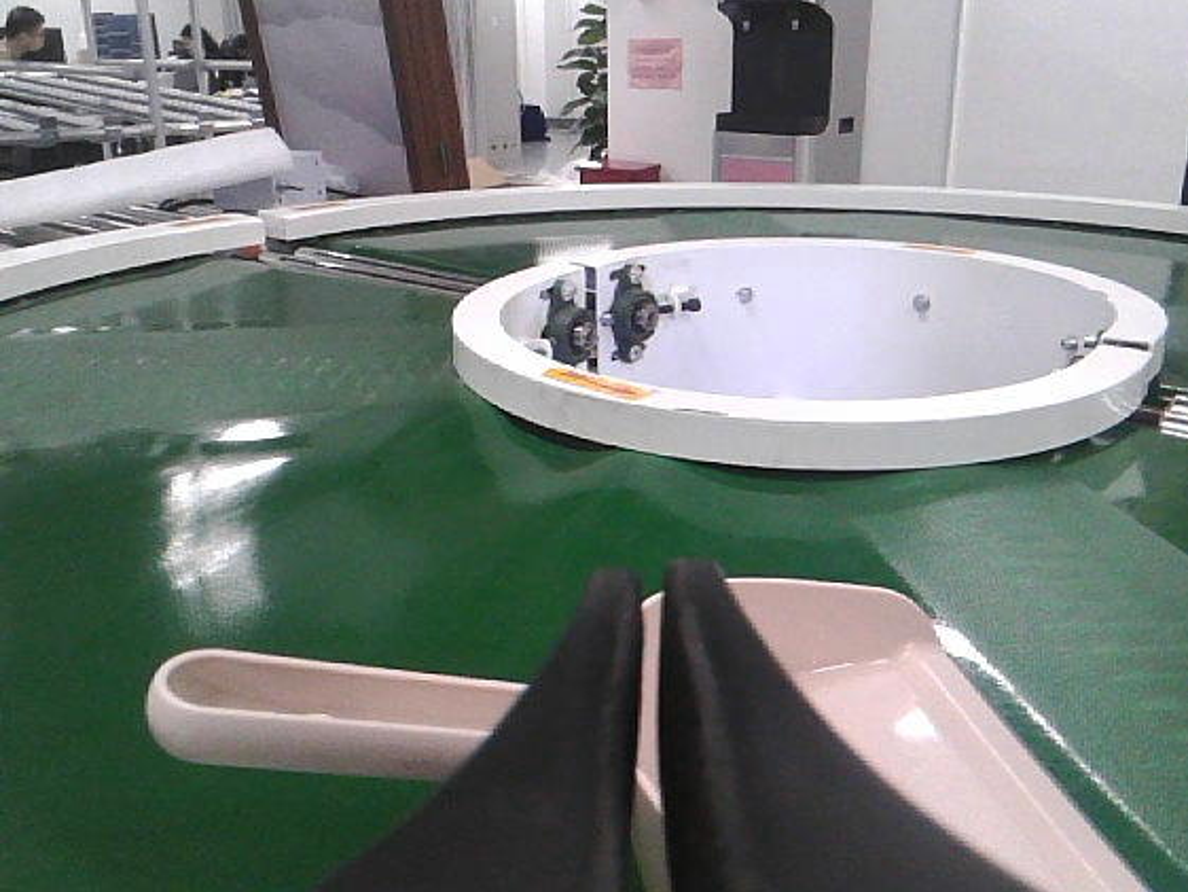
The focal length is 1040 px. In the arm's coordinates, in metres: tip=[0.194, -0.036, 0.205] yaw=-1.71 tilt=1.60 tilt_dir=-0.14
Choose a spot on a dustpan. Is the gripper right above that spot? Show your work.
Dustpan: pixel (911, 706)
Going straight down, the gripper lands: below the picture
Error right in the picture ~ 0.102 m
Error up in the picture ~ 0.234 m
Picture right, in the arm's axes = (cos(yaw), sin(yaw)) = (cos(-1.71), sin(-1.71)) = (-0.139, -0.990)
Picture up, in the arm's axes = (-sin(yaw), cos(yaw)) = (0.990, -0.139)
Move = error right * picture right + error up * picture up = 0.102 * (-0.139, -0.990) + 0.234 * (0.990, -0.139) = (0.217, -0.134) m
Goal = tip + move = (0.194, -0.036) + (0.217, -0.134) = (0.411, -0.170) m
Distance to move = sqrt(0.217**2 + (-0.134)**2) = 0.255 m
Lined up (within 0.02 m)? 0.255 >= 0.02, so no
